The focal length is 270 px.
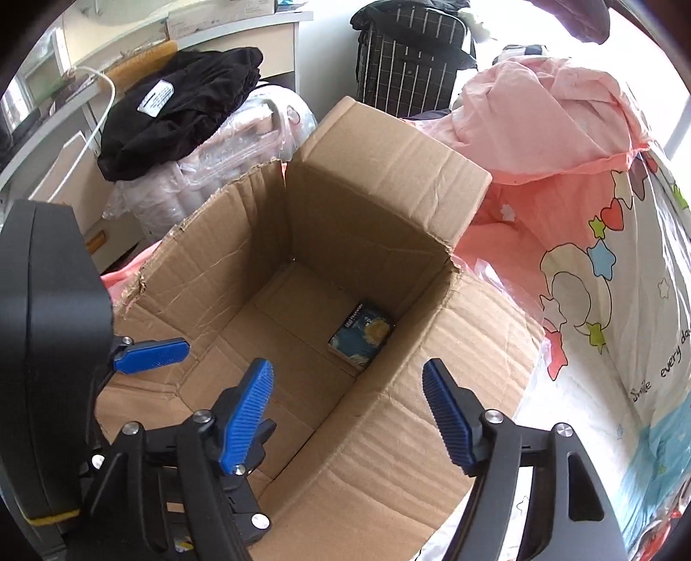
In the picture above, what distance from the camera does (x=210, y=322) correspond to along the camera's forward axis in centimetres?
26.1

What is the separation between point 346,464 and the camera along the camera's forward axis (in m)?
0.113

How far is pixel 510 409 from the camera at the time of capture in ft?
0.413

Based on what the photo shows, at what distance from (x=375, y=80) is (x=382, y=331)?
75.4 centimetres

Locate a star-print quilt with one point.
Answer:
(613, 302)

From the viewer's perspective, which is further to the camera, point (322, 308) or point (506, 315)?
point (322, 308)

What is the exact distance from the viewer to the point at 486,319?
14.9cm

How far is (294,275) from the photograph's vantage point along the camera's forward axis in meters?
0.317

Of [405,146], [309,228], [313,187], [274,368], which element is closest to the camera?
[405,146]

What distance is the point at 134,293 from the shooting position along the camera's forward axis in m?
0.142

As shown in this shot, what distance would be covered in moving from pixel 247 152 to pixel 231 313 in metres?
0.256

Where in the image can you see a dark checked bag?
(410, 65)

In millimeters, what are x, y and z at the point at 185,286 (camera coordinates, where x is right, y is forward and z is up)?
(-135, 192, 7)

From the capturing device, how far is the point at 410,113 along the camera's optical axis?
2.112 feet

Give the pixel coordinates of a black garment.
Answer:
(182, 104)

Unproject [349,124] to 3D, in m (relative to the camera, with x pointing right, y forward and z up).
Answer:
(0.002, 0.184, 0.139)

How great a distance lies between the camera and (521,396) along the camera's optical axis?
129mm

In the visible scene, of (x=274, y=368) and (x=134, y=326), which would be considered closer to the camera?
(x=134, y=326)

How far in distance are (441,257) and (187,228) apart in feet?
0.600

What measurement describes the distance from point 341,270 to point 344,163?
120 millimetres
